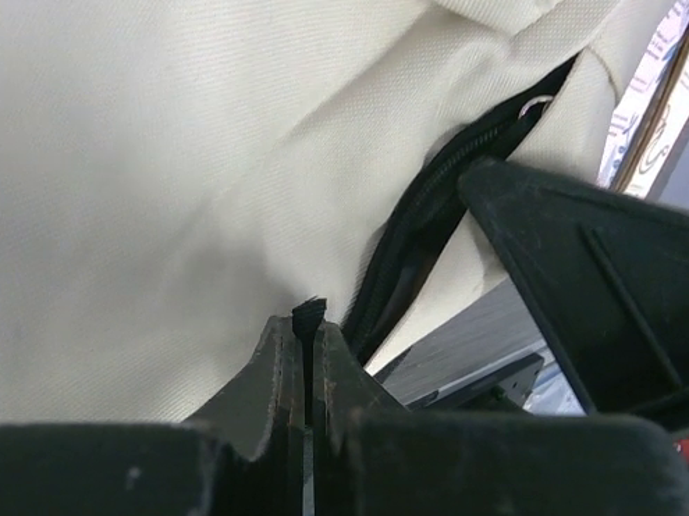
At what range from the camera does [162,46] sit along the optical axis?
11.1 centimetres

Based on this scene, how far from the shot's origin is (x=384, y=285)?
184 mm

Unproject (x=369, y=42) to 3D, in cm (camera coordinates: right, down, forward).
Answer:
(0.6, -5.7, 14.4)

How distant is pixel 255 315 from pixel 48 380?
59 millimetres

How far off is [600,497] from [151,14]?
0.363 ft

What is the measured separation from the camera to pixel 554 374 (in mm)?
539

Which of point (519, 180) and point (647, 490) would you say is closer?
point (647, 490)

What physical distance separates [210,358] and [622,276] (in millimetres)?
119

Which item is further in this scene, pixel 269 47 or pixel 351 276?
pixel 351 276

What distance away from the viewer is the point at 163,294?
0.472 ft

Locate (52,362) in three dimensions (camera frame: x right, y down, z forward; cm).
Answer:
(-7.2, 2.6, 13.1)

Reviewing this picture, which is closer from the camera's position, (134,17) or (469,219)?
(134,17)

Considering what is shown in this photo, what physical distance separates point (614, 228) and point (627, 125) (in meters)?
0.201

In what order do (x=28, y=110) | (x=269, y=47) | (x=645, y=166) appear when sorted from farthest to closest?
(x=645, y=166) > (x=269, y=47) > (x=28, y=110)

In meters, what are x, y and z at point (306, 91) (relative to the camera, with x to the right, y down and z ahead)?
(-0.010, -0.043, 0.141)

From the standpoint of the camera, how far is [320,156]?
0.154 meters

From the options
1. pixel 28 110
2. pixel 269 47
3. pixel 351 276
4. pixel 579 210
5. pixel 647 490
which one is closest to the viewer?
pixel 647 490

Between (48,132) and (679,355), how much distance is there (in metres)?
0.163

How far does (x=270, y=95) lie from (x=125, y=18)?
0.040 metres

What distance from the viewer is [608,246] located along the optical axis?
15.3 centimetres

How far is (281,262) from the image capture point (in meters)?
0.163

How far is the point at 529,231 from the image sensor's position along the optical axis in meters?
0.159

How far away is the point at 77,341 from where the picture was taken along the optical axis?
133 millimetres
